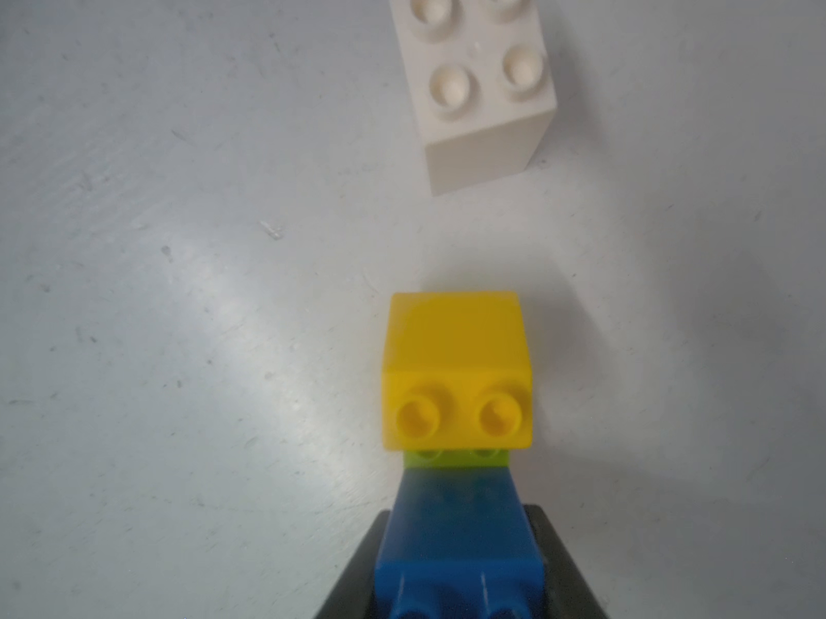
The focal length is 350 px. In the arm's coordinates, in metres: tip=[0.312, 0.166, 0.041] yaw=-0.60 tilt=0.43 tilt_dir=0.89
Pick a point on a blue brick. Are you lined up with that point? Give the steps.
Blue brick: at (458, 541)
Where the gripper would land: (439, 516)
Gap right in the image ≈ 0.002 m
Gap up in the image ≈ 0.010 m (as if seen from straight overhead; perspective puts the point's pixel below the landing spot)
Image right, in the arm's axes = (cos(yaw), sin(yaw)) = (cos(-0.60), sin(-0.60)) = (0.825, -0.565)
Image up, in the arm's axes = (-sin(yaw), cos(yaw)) = (0.565, 0.825)
Move = gap right × image right + gap up × image up = 0.002 × (0.825, -0.565) + 0.010 × (0.565, 0.825) = (0.007, 0.007) m
Target = tip + move = (0.312, 0.166) + (0.007, 0.007) = (0.319, 0.173) m
Distance to move = √(0.007² + 0.007²) = 0.010 m
Lined up (within 0.02 m)? 0.010 < 0.02, so yes
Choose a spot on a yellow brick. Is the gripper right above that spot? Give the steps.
Yellow brick: at (455, 370)
Where the gripper would land: (439, 516)
Gap right in the image ≈ 0.003 m
Gap up in the image ≈ 0.041 m
Image right, in the arm's axes = (cos(yaw), sin(yaw)) = (cos(-0.60), sin(-0.60)) = (0.825, -0.565)
Image up, in the arm's axes = (-sin(yaw), cos(yaw)) = (0.565, 0.825)
Move = gap right × image right + gap up × image up = 0.003 × (0.825, -0.565) + 0.041 × (0.565, 0.825) = (0.026, 0.032) m
Target = tip + move = (0.312, 0.166) + (0.026, 0.032) = (0.338, 0.198) m
Distance to move = √(0.026² + 0.032²) = 0.041 m
Lined up (within 0.02 m)? 0.041 ≥ 0.02, so no
